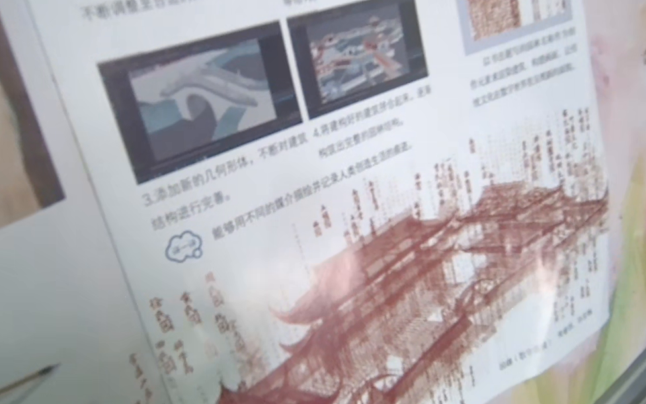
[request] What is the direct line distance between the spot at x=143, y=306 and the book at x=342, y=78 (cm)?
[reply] ~7.6 cm
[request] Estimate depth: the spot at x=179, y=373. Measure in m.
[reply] ~0.108 m
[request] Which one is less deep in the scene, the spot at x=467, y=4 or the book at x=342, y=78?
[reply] the book at x=342, y=78
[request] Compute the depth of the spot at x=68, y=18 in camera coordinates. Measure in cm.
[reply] ~8.6 cm
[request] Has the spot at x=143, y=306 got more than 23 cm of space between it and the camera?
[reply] no
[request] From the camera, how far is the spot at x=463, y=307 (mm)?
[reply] ~161 mm
